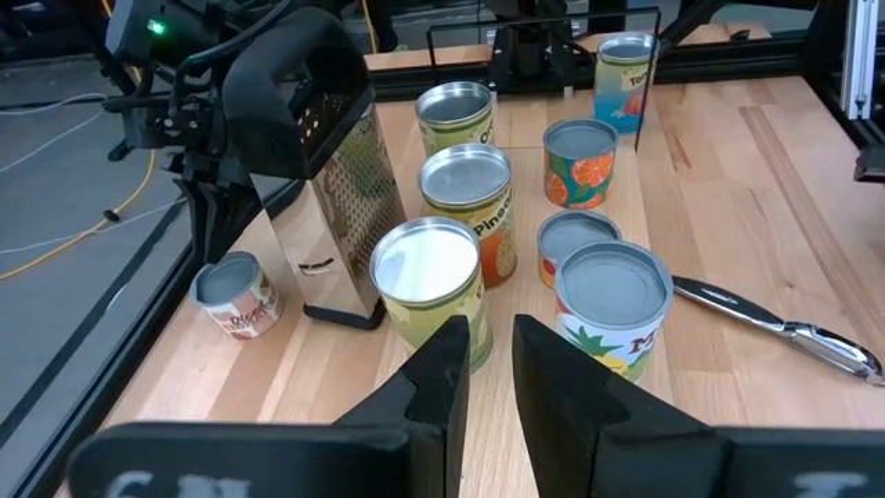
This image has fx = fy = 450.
Operator: A crop window starts centred on the image; to move it farther from the perforated metal grater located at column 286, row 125, should it slide left or right?
A. right
B. left
Robot: A.
Operator: Is 'go right' good advice for getting the gripper to the perforated metal grater, judging by the camera view?
A. no
B. yes
Robot: A.
Operator: Suppose the black handle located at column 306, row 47 is slid to the right in the camera's view while the gripper stays still. Relative to the gripper, is the black handle moving toward it or away from it?
A. toward it
B. away from it
Robot: A.
Operator: Turn the image upside down: which of the perforated metal grater or the black handle would now appear lower?
A. the black handle
B. the perforated metal grater
Robot: A.
Operator: Turning the image 90 degrees clockwise, in which half would the black handle land, top or bottom?
A. bottom
B. top
Robot: B.
